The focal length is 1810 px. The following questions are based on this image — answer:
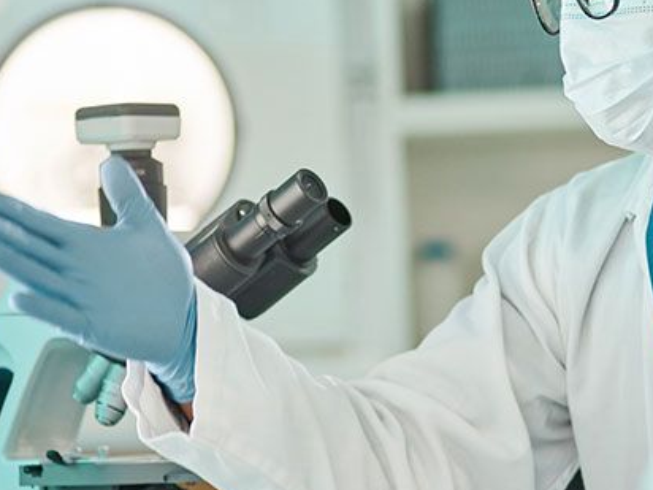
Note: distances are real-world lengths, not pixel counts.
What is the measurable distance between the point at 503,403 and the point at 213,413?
362mm

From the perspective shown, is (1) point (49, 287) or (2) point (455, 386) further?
(2) point (455, 386)

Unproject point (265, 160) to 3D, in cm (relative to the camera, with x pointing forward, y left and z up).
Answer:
(303, 10, 14)

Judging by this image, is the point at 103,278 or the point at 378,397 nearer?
the point at 103,278

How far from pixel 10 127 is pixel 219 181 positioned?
0.33 meters

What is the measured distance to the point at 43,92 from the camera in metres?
2.84

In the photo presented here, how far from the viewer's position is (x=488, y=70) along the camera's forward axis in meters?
2.80

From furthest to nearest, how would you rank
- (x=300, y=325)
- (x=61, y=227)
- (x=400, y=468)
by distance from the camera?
(x=300, y=325), (x=400, y=468), (x=61, y=227)

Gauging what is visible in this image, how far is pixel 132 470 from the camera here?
4.79ft

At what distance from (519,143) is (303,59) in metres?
0.39

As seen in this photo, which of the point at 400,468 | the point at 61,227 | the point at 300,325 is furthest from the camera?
the point at 300,325

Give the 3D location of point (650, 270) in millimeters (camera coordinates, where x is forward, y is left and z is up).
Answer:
(1690, -306, -24)

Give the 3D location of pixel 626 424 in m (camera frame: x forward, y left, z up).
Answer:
(1.69, -0.28, -0.17)

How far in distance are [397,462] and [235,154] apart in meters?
1.45

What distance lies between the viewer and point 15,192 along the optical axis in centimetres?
275

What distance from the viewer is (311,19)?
3.05 m

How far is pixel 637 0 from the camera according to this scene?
5.64 feet

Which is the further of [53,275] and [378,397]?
[378,397]

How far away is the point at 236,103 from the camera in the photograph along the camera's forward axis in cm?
302

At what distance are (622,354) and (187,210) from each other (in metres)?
1.32

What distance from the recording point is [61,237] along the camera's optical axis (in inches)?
51.7

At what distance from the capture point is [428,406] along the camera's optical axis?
1.63 m

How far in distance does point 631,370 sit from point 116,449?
48 centimetres
